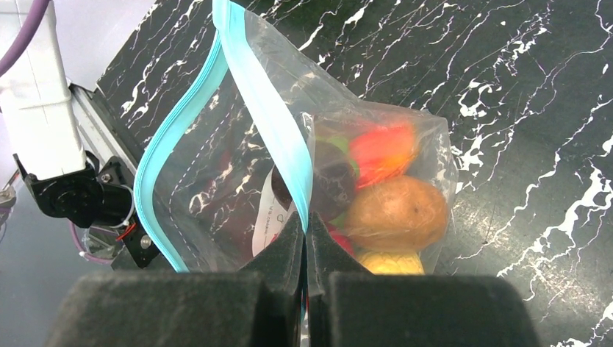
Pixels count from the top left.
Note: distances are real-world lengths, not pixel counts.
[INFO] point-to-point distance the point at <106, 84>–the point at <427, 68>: 57.1 cm
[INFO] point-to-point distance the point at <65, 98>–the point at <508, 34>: 47.5 cm
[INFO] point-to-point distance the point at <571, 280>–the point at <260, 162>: 34.5 cm
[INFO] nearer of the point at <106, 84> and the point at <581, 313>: the point at <581, 313>
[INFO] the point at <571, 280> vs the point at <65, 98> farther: the point at <65, 98>
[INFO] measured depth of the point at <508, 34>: 33.1 cm
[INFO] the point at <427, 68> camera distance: 35.8 cm
